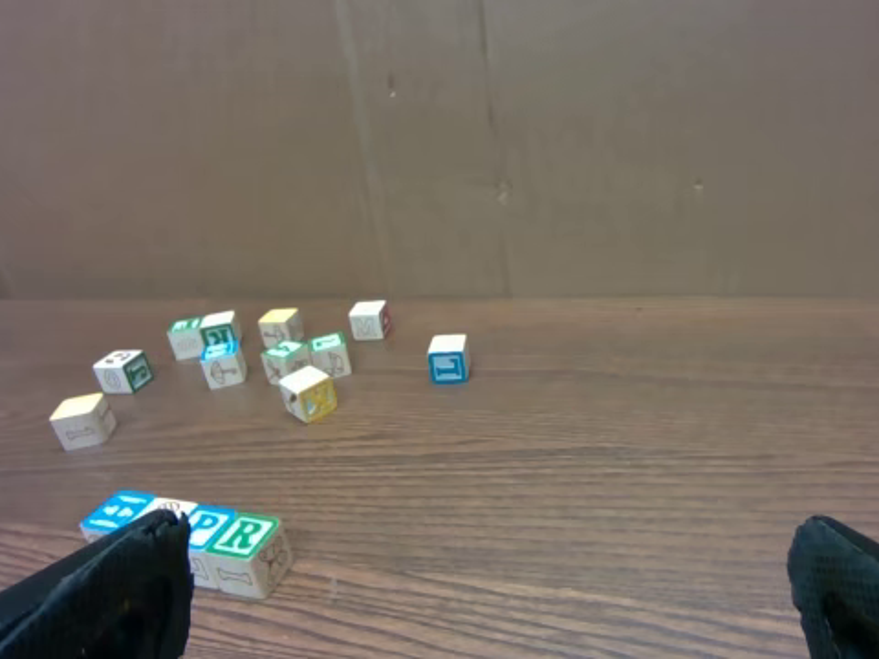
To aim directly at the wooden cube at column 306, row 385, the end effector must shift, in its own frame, down.
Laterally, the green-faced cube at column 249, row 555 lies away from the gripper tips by 13.4 cm left.
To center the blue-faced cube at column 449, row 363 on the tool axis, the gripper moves 5.0 cm left and 16.0 cm down.
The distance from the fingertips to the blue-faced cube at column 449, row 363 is 40.0 cm.
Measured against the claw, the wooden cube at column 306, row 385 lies left.
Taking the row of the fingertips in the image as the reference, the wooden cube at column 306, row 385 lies above it.
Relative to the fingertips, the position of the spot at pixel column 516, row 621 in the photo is lower.
